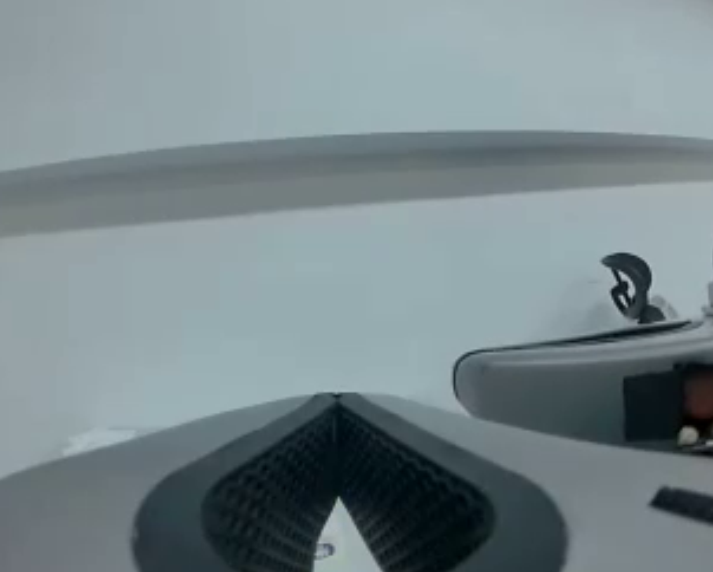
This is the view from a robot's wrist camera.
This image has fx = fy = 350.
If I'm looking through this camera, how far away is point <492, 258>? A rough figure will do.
Maybe 1103 mm.

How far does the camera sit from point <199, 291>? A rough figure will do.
About 955 mm from the camera.

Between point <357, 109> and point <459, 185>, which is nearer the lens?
The closer one is point <357, 109>.

